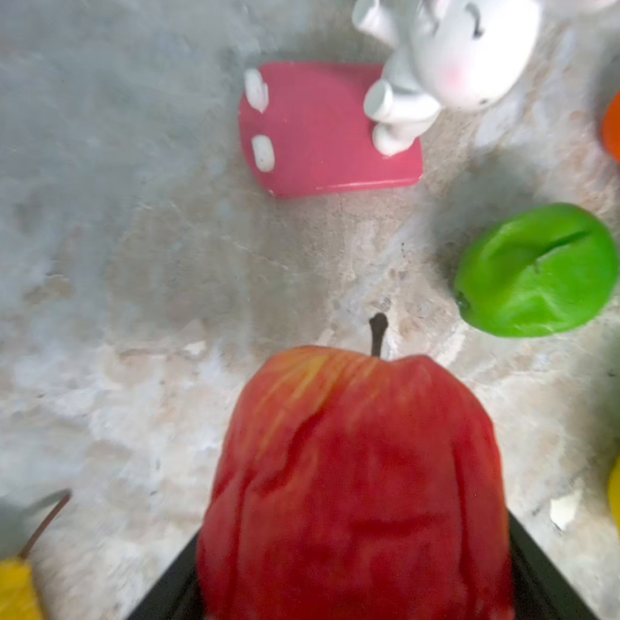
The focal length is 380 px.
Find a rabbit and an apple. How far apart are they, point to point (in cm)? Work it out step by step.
Rabbit: pixel (454, 37), depth ≈ 9.8 cm
Apple: pixel (355, 484), depth ≈ 6.0 cm
Difference in the image plane ≈ 9.6 cm
Depth difference = 9.8 - 6.0 = 3.8 cm
Distance = √(difference in the image plane² + depth difference²) = √(9.6² + 3.8²) = 10.3 cm
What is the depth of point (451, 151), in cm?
17.9
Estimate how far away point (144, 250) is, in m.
0.155
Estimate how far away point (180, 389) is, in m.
0.157
